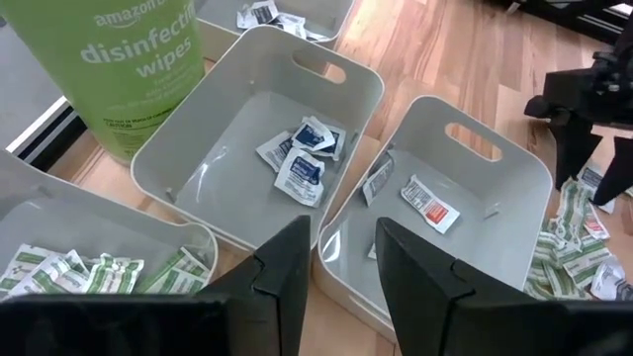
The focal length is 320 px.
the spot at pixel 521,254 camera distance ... 24 centimetres
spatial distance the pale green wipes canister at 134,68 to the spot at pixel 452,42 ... 44 centimetres
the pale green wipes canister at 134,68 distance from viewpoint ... 20 centimetres
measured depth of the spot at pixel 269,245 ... 8 centimetres
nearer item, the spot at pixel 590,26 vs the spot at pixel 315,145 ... The spot at pixel 315,145
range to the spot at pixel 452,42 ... 47 centimetres
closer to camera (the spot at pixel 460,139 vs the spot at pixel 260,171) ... The spot at pixel 260,171
